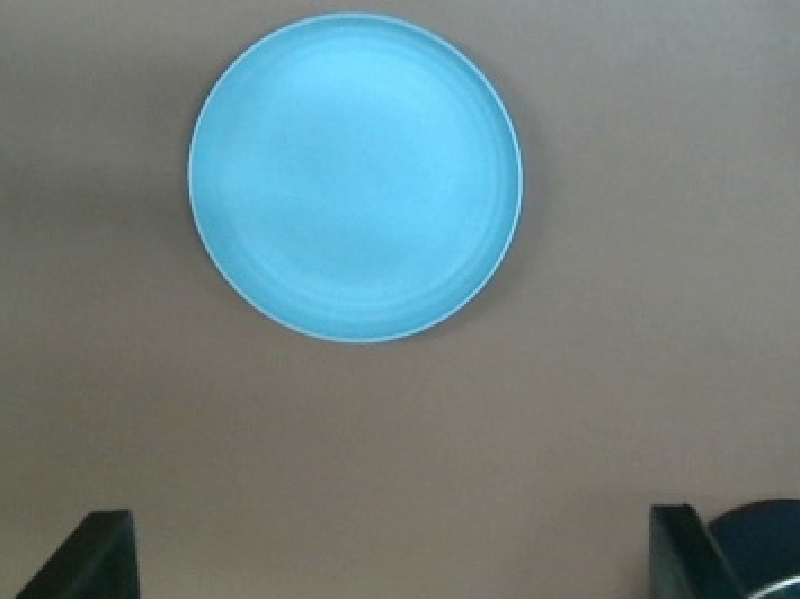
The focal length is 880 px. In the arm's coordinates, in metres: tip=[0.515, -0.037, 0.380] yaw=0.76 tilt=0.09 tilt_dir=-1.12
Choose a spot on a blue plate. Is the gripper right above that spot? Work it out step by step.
Blue plate: pixel (354, 174)
Spot straight below the gripper: (448, 171)
Gap right in the picture ≈ -0.057 m
Gap up in the picture ≈ -0.002 m
Picture right, in the arm's axes = (cos(yaw), sin(yaw)) = (cos(0.76), sin(0.76)) = (0.725, 0.689)
Picture up, in the arm's axes = (-sin(yaw), cos(yaw)) = (-0.689, 0.725)
Move = gap right × picture right + gap up × picture up = -0.057 × (0.725, 0.689) + (-0.002) × (-0.689, 0.725) = (-0.040, -0.041) m
Goal = tip + move = (0.515, -0.037) + (-0.040, -0.041) = (0.475, -0.078) m
Length of the move = √((-0.040)² + (-0.041)²) = 0.057 m
Lined up (within 0.02 m)? 0.057 ≥ 0.02, so no
